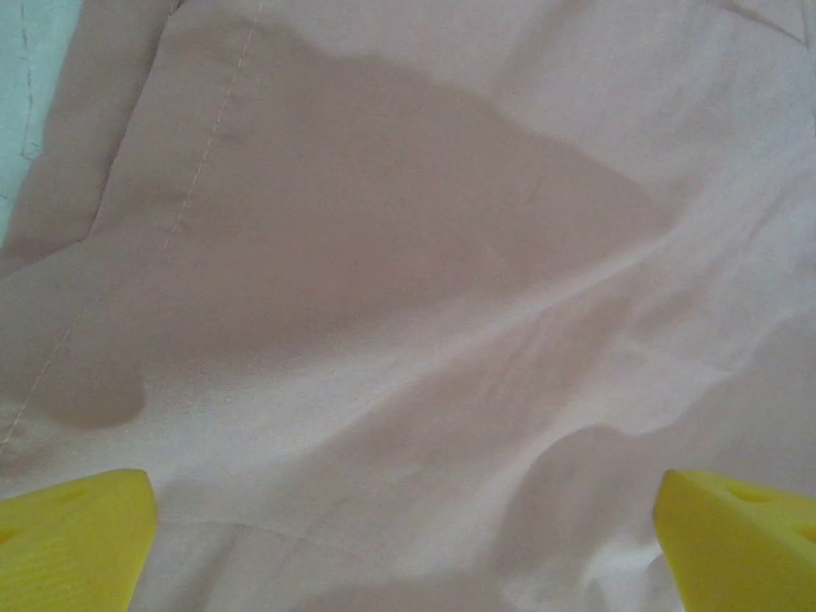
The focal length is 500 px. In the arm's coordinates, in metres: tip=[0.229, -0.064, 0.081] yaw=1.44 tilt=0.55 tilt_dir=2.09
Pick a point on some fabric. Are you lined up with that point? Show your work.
Fabric: at (403, 279)
Going straight down, the gripper lands at: (307, 399)
Gap right in the image: about 0.032 m
Gap up in the image: about 0.035 m
Image right, in the arm's axes = (cos(yaw), sin(yaw)) = (cos(1.44), sin(1.44)) = (0.130, 0.991)
Image up, in the arm's axes = (-sin(yaw), cos(yaw)) = (-0.991, 0.130)
Move = gap right * image right + gap up * image up = 0.032 * (0.130, 0.991) + 0.035 * (-0.991, 0.130) = (-0.031, 0.036) m
Target = tip + move = (0.229, -0.064) + (-0.031, 0.036) = (0.198, -0.028) m
Length of the move = sqrt((-0.031)^2 + 0.036^2) = 0.048 m
Lined up (within 0.02 m)? 0.048 >= 0.02, so no
